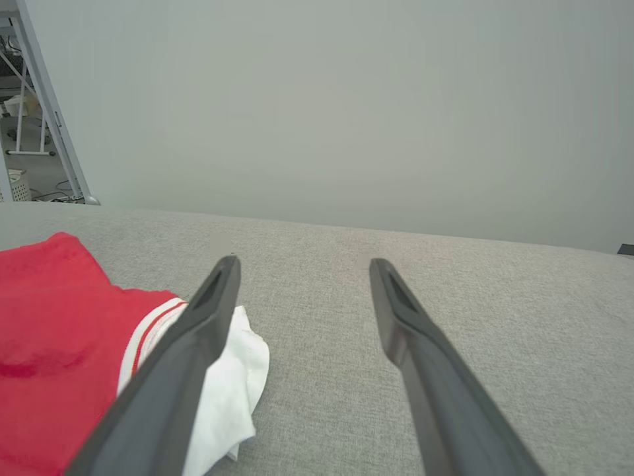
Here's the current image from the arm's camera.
what depth is the surface at <409, 361> at
Report lengths in centimetres. A rough figure will do.
8 centimeters
I want to know how far the surface at <533, 18> is from the camera. Report lengths in centimetres. A rough figure will do.
43 centimeters
Would the surface at <446, 398> be more than 3 centimeters from the camera in this shot?
yes
How far is the surface at <276, 404> from where the picture was taken, in centimetres? A rough figure will do.
21 centimeters
Distance of the surface at <261, 99> from the lens, in centimetres? A rough figure will do.
57 centimeters
